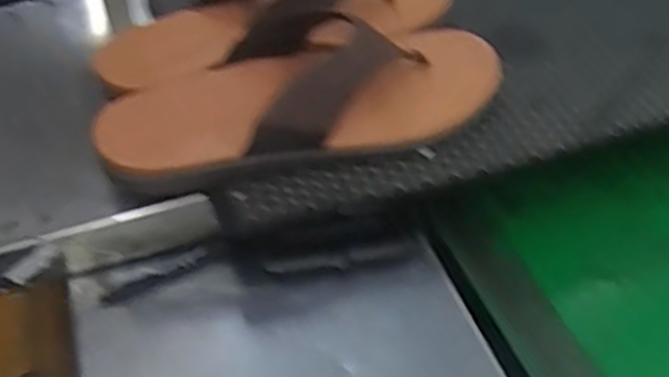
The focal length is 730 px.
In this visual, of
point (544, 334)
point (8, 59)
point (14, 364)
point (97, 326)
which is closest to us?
point (97, 326)

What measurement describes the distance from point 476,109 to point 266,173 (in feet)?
0.53

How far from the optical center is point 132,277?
0.51m

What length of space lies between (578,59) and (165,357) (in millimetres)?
384

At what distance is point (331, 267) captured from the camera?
0.51m

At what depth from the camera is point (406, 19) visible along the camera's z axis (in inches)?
23.98

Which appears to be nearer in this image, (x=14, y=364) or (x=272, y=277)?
(x=272, y=277)

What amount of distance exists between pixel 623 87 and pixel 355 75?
21.6 cm

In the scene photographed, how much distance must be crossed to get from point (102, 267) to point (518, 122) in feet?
1.03

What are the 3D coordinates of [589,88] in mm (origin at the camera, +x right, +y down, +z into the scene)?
(192, -76, 556)

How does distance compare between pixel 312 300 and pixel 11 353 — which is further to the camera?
pixel 11 353

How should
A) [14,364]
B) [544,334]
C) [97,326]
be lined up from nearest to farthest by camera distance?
[97,326], [544,334], [14,364]

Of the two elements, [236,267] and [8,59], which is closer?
[236,267]

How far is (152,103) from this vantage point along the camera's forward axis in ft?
1.71

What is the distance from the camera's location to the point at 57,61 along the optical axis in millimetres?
666

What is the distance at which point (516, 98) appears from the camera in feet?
1.79

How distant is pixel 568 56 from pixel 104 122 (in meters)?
0.36

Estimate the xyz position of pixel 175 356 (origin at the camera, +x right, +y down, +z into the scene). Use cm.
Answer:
(-10.2, 10.8, 46.7)

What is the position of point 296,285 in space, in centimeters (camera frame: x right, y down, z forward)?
(-2.6, 6.7, 50.2)

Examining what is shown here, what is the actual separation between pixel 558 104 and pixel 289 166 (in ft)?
0.69

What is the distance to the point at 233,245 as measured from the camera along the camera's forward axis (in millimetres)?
508

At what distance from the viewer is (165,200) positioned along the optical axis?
49.3 centimetres

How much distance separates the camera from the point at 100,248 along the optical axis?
497mm
